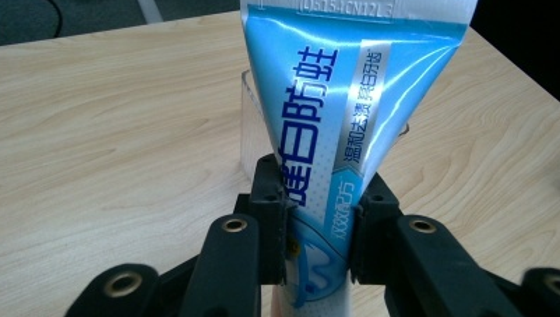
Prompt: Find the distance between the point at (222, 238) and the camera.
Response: around 68 millimeters

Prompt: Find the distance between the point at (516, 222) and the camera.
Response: around 339 millimeters

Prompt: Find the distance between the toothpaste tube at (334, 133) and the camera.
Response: around 80 millimeters

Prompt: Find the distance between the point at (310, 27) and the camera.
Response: around 79 millimeters

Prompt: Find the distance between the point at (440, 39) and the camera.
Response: around 77 millimeters

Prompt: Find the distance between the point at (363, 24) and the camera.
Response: around 78 millimeters

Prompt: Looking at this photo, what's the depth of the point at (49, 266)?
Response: around 234 millimeters

